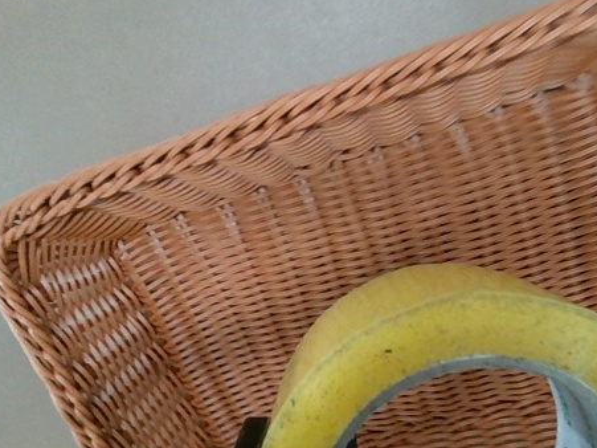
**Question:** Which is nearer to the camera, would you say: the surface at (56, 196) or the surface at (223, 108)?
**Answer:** The nearer one is the surface at (56, 196).

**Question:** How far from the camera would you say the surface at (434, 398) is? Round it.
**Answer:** Somewhere near 12 inches.

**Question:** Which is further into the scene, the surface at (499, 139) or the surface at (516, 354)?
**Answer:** The more distant is the surface at (499, 139).

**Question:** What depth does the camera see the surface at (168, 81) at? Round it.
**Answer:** The surface at (168, 81) sits about 11 inches away.

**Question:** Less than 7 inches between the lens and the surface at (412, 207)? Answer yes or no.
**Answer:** no

